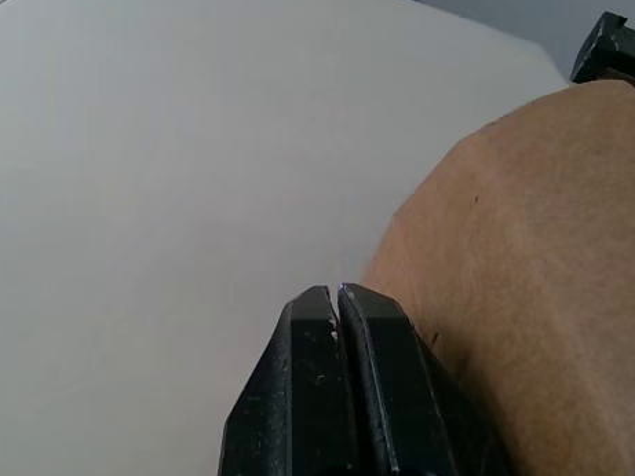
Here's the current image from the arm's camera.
<question>What is the true 3D distance from the surface at (419, 304) to the surface at (8, 36)? Answer in m. Just the number.</question>
<answer>0.259</answer>
<question>Can you tell how far the surface at (491, 418) is from the camera? Answer in m. Just the number.</question>
<answer>0.069</answer>
<question>Find the distance between the surface at (8, 36) and the camera. Answer in m. Just the number.</question>
<answer>0.259</answer>
<question>Work out how far the surface at (559, 193) is from the surface at (491, 418). Answer in m. Just the number.</question>
<answer>0.031</answer>
